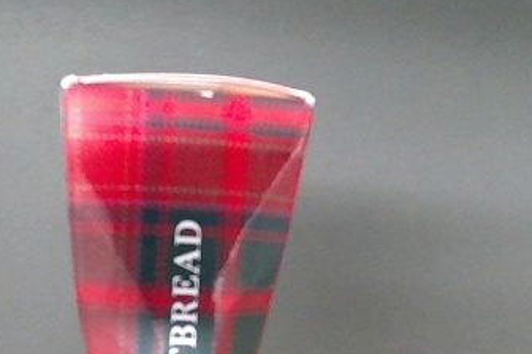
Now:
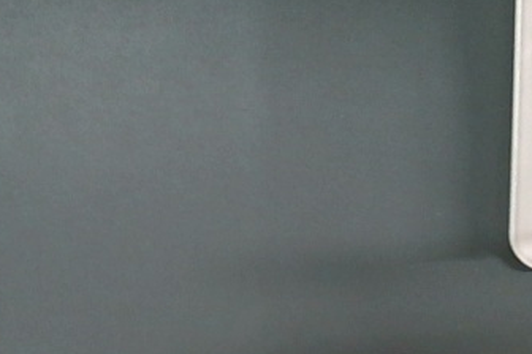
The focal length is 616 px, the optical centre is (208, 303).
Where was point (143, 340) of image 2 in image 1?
out of view
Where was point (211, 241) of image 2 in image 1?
[392, 296]
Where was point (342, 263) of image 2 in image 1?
[517, 325]
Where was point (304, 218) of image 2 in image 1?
[488, 280]
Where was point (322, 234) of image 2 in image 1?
[502, 296]
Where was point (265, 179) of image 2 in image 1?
[456, 239]
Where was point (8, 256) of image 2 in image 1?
hidden
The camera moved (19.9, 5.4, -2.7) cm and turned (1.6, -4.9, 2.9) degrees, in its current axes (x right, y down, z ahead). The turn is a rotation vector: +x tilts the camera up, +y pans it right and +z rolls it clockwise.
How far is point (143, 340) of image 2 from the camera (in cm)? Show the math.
In image 1: out of view, so can't triangulate
Depth by eye ≈ 56.5 cm
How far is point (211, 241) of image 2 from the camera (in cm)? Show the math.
In image 1: (392, 296)
Lens distortion: small
Without the rotation = (392, 296) rotated by (-1.6, 4.9, -2.9) degrees = (451, 302)
Disparity in x = 451 − 211 = 240 px
Pixels from centre = 451 − 208 = 243 px
Depth = (focal length × move right − pixels from centre × move ahead) ÷ disparity = (616 × 19.9 − 243 × (-2.7)) ÷ 240 = (12258.4 − (-656.1)) ÷ 240 = 12914.5 ÷ 240 = 53.8 cm
